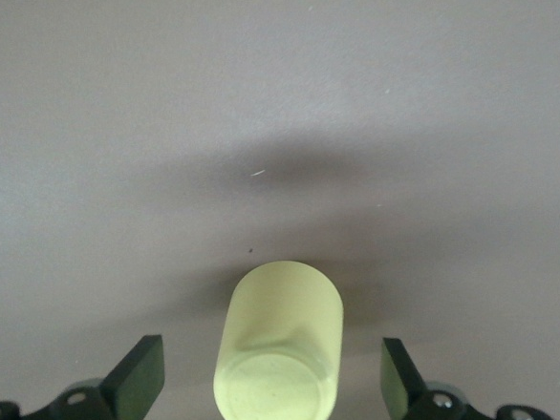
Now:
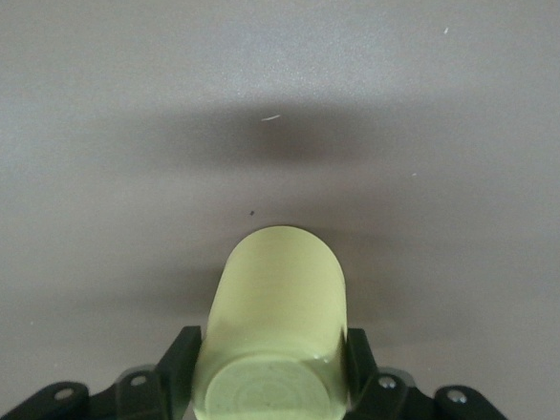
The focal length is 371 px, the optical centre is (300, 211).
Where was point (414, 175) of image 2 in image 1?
[378, 206]
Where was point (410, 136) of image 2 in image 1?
[370, 175]
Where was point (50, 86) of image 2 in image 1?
[84, 168]
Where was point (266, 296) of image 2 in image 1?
[262, 315]
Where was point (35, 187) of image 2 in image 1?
[76, 248]
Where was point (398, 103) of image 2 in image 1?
[357, 151]
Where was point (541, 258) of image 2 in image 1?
[497, 264]
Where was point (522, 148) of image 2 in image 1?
[464, 175]
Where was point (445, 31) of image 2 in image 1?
[386, 92]
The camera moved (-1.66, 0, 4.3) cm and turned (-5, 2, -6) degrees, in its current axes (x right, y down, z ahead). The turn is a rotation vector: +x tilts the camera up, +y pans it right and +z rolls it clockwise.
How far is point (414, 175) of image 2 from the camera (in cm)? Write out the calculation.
Same point in image 1: (378, 206)
Lens distortion: small
Without the rotation = (378, 206) rotated by (5, -2, 6) degrees = (367, 181)
Disparity in x = 367 − 414 = -47 px
Pixels from centre = 367 − 300 = 67 px
Depth = (focal length × move right − pixels from centre × move ahead) / disparity = (371 × (-1.66) − 67 × 4.3) / (-47) = (-615.86 − 288.1) / (-47) = -903.96 / (-47) = 19.2 cm
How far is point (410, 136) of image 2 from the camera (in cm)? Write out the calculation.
Same point in image 1: (370, 175)
Lens distortion: small
Without the rotation = (370, 175) rotated by (5, -2, 6) degrees = (362, 149)
Disparity in x = 362 − 410 = -48 px
Pixels from centre = 362 − 300 = 62 px
Depth = (focal length × move right − pixels from centre × move ahead) / disparity = (371 × (-1.66) − 62 × 4.3) / (-48) = (-615.86 − 266.6) / (-48) = -882.46 / (-48) = 18.4 cm
